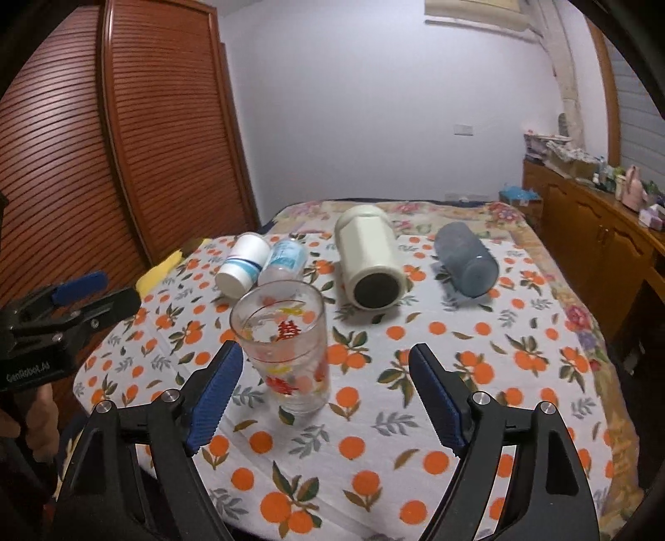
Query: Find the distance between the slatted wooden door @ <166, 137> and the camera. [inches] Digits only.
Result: 30.1
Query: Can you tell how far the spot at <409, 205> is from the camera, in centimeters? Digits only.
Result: 135.0
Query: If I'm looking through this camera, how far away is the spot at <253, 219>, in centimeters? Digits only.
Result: 144.1
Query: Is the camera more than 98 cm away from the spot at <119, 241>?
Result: No
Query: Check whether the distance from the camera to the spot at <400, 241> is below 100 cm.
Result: Yes
